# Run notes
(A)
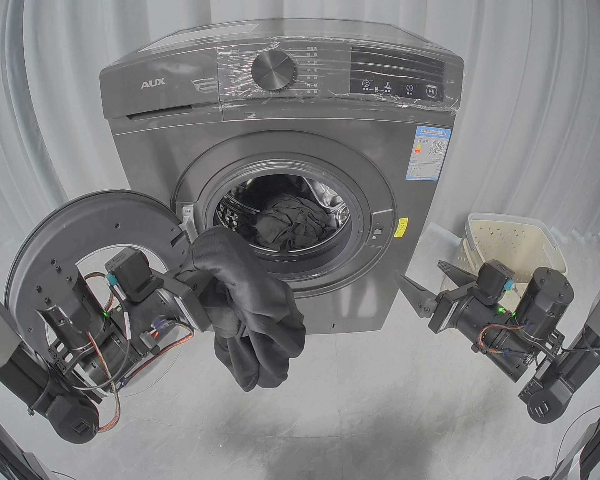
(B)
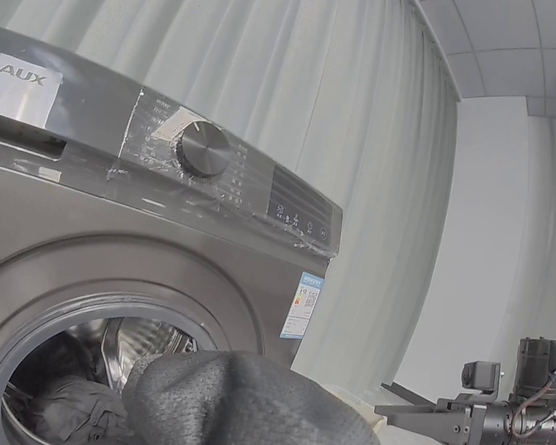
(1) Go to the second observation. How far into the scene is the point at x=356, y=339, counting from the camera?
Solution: Approximately 153.5 cm.
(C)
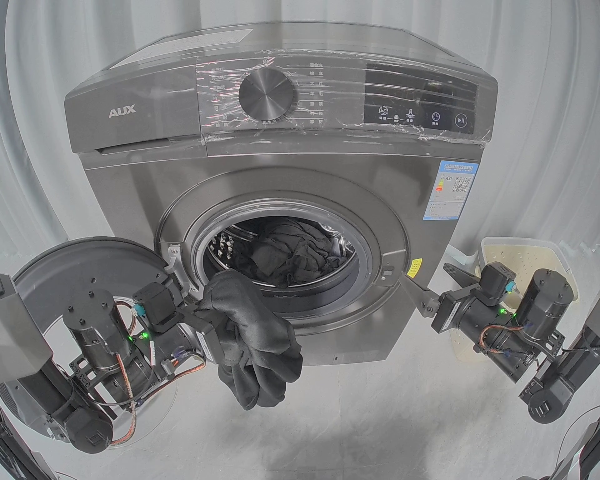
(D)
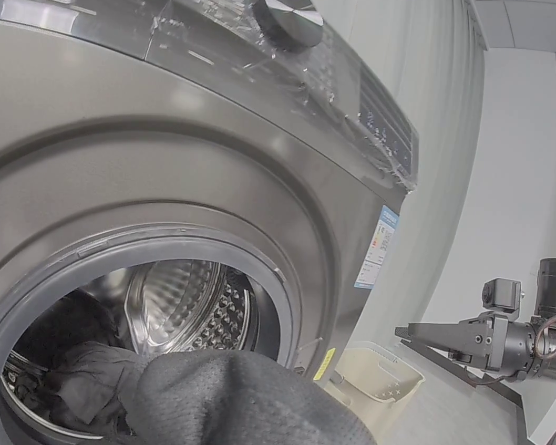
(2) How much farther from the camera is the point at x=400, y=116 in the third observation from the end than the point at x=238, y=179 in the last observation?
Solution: 138.1 cm.
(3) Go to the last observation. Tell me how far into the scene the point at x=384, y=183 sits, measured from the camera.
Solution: Approximately 33.3 cm.
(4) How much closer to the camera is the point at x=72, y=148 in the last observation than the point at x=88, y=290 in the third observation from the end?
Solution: 9.7 cm.
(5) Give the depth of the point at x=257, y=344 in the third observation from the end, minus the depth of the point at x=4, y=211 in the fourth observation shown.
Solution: 28.3 cm.
